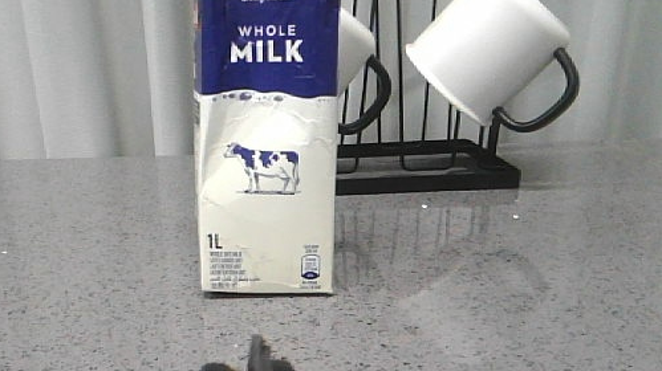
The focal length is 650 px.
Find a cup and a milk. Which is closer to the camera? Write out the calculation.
Cup: at (496, 37), depth ≈ 47.7 cm
Milk: at (265, 21), depth ≈ 31.4 cm
Compare the depths: 31.4 < 47.7
Closer to the camera: milk
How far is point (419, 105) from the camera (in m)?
0.654
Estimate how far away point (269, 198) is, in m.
0.343
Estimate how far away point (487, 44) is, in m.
0.481
